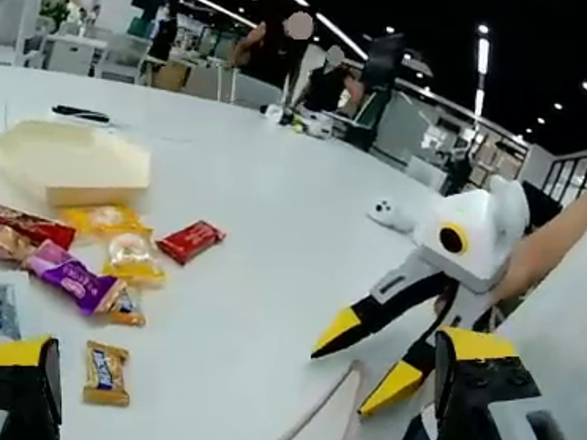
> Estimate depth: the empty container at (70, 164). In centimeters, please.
34.5
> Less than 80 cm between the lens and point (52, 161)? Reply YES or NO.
YES
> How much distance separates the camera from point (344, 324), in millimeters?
259
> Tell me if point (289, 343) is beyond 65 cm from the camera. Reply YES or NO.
NO
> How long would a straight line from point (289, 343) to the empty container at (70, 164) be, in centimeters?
33.2
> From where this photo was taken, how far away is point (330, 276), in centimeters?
40.8
